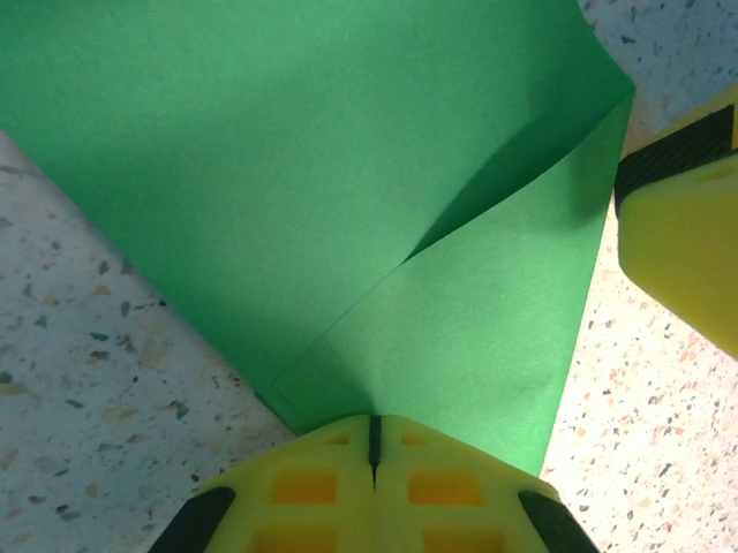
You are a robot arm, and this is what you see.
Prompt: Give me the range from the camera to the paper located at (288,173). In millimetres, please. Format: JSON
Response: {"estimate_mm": 76}

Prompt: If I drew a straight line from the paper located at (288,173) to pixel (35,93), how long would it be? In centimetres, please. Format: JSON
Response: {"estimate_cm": 3.6}

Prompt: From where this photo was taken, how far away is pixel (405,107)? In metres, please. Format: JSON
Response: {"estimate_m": 0.082}

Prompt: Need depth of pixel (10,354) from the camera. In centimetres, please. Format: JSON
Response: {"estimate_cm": 6.7}

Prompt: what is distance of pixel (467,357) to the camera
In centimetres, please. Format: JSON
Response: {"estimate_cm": 9.7}

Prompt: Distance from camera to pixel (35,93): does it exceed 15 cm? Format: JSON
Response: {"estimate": false}

